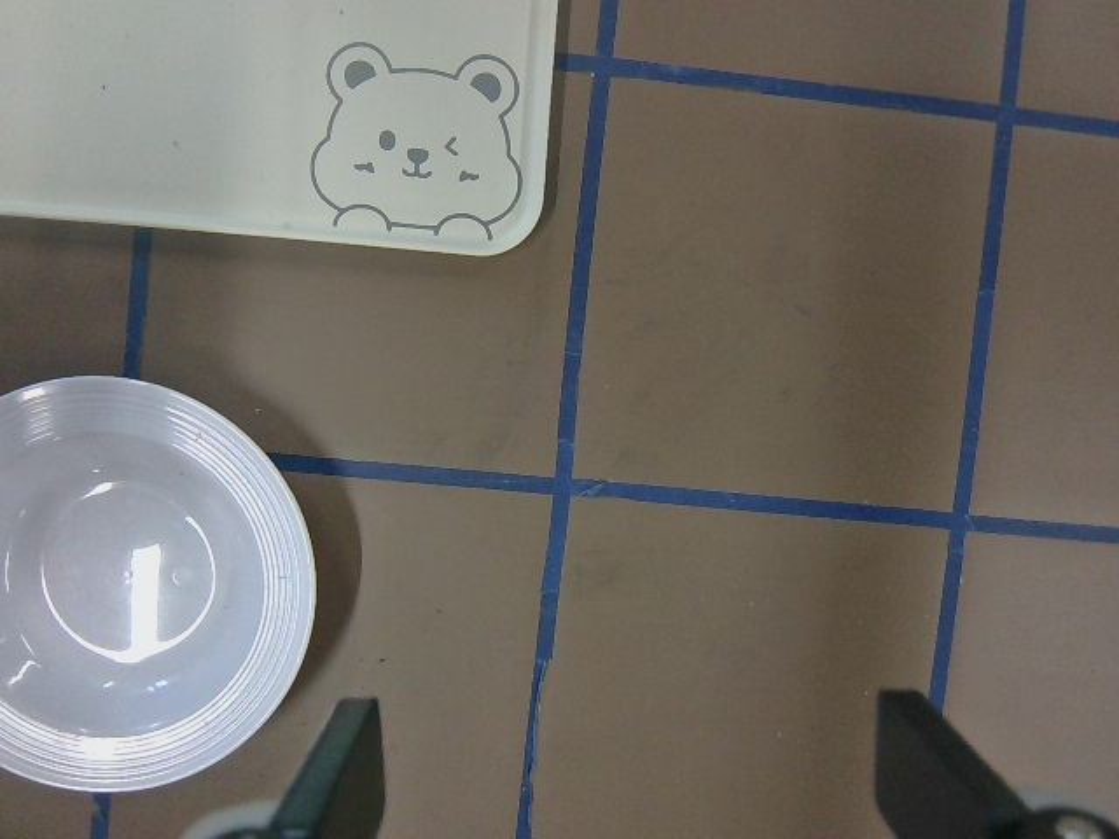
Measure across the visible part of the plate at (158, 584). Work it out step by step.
True size ≈ 21.8 cm
Edges: (157, 387), (157, 783)
Apparent size = 783 − 387 = 396 px
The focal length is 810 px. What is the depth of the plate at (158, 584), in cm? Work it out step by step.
Distance = focal length × true size / apparent size = 810 × 21.8 / 396 = 44.6 cm
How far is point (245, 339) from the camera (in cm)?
45.6
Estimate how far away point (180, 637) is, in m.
0.46
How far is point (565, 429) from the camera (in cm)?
46.9
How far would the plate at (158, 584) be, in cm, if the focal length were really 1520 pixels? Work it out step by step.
Distance = focal length × true size / apparent size = 1520 × 21.8 / 396 = 83.7 cm
